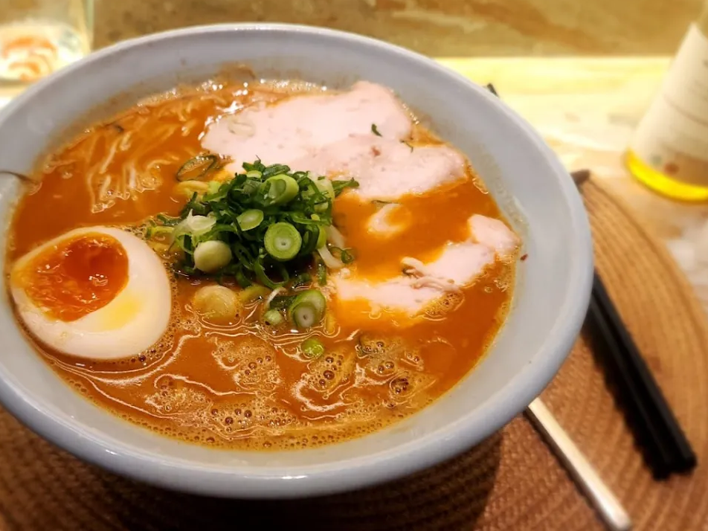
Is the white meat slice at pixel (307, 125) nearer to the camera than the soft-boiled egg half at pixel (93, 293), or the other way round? The soft-boiled egg half.
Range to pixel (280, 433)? ~0.274 meters.
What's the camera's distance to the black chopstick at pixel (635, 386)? ~0.322 meters.
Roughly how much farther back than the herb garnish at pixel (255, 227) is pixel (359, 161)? ~0.057 meters.
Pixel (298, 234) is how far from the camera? ~0.309 meters.
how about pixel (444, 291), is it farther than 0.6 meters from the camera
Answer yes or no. No.
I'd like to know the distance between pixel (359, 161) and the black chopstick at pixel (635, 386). ~0.135 meters.
